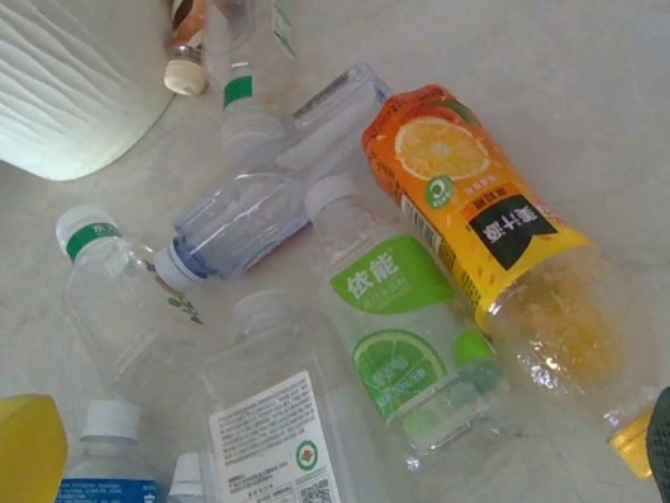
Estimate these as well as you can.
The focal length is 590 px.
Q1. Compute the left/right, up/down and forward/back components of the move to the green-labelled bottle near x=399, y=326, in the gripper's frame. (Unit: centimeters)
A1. right 2.1 cm / down 9.5 cm / forward 14.4 cm

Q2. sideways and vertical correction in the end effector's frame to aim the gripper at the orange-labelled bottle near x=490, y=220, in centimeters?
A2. right 6.1 cm / down 5.1 cm

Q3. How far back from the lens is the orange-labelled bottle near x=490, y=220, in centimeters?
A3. ~26.1 cm

